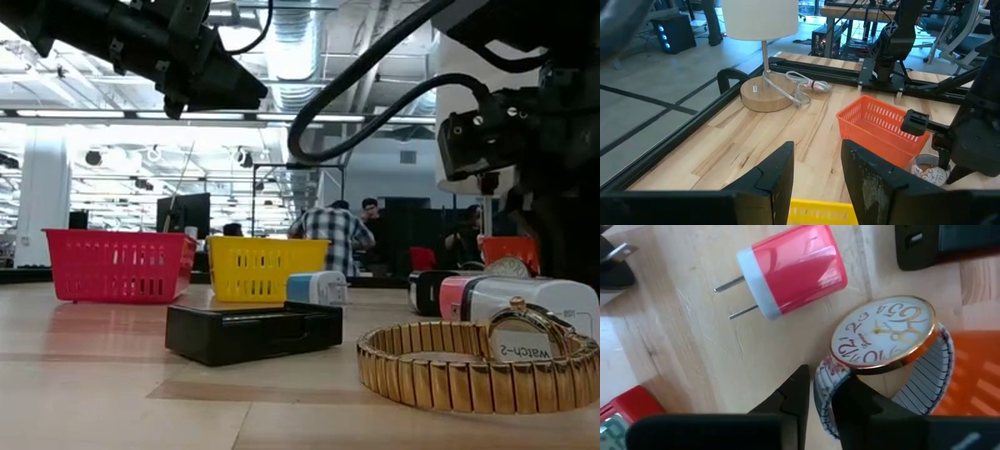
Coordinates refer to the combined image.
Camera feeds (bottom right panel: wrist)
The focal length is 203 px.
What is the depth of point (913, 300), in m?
0.085
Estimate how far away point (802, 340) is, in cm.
10.4
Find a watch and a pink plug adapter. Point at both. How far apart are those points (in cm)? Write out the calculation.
Watch: pixel (884, 338), depth ≈ 7.8 cm
Pink plug adapter: pixel (787, 268), depth ≈ 6.8 cm
Gap across the image ≈ 4.4 cm
Depth gap = 7.8 - 6.8 = 1.0 cm
Straight-line distance = √(gap across the image² + depth gap²) = √(4.4² + 1.0²) = 4.5 cm
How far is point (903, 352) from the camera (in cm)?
7.0
